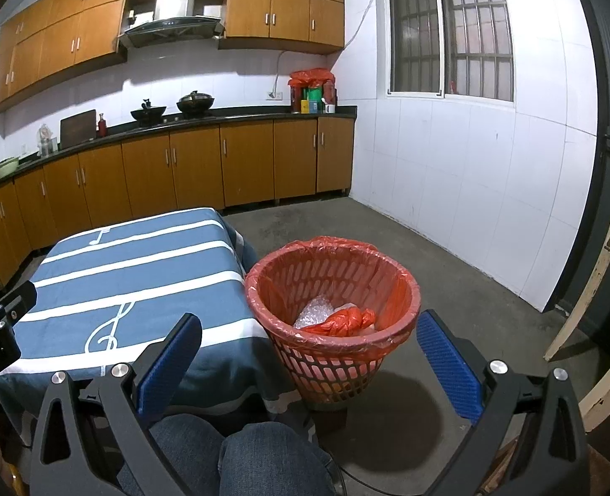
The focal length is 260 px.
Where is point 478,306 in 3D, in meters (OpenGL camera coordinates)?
(0.837, -0.289, -1.030)

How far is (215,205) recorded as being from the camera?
6.289 ft

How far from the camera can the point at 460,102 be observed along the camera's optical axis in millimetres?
1137

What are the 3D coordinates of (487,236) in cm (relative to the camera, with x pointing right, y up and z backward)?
(103.7, 5.8, -120.8)

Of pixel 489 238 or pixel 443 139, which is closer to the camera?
pixel 489 238

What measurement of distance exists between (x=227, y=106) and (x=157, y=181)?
994 millimetres

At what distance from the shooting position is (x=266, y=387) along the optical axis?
32.2 centimetres

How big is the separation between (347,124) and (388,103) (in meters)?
0.47

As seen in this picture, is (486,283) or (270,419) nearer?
(270,419)

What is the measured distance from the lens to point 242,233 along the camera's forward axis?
172.8cm

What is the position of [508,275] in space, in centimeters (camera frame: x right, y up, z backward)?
(112.8, -16.3, -110.7)

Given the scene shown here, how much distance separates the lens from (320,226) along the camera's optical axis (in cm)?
182.9

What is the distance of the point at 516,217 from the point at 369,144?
134.0 centimetres

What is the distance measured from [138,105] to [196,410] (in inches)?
95.59

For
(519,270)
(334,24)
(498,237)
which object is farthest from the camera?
(334,24)

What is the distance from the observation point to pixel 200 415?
0.989 feet

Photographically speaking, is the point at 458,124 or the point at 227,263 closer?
the point at 227,263

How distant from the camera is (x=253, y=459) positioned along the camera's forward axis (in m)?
0.20

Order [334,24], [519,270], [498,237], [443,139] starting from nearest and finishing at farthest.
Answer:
[519,270]
[498,237]
[443,139]
[334,24]

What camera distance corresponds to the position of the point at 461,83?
4.080 ft

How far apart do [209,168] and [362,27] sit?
70.01 inches

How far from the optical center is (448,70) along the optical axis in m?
1.23

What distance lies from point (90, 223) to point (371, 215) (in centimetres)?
225.9
